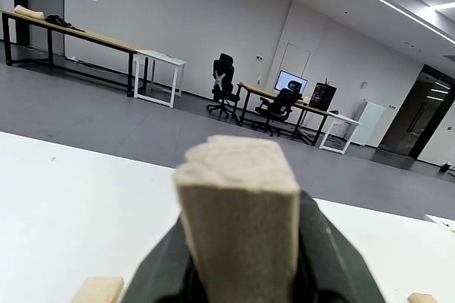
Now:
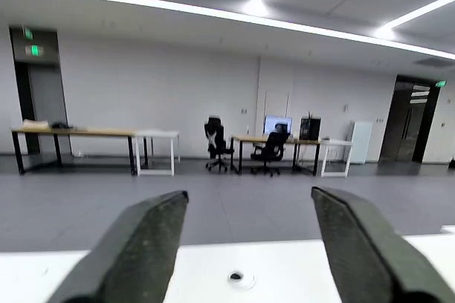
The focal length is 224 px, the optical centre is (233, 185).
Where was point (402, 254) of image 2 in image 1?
on the gripper
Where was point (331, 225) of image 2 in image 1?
on the gripper
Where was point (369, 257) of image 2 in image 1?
on the gripper
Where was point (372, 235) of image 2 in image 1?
on the gripper
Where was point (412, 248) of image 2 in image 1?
on the gripper
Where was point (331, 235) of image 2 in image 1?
on the gripper
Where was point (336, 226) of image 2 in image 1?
on the gripper
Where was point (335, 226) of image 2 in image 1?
on the gripper
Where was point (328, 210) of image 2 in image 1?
on the gripper
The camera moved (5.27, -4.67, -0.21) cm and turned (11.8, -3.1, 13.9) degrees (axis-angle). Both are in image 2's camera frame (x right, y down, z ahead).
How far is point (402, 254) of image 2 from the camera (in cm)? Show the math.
In image 1: it moves with the camera, so can't triangulate
Depth by eye ≈ 5.6 cm
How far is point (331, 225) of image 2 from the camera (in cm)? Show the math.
In image 1: it moves with the camera, so can't triangulate
Depth by eye ≈ 8.1 cm
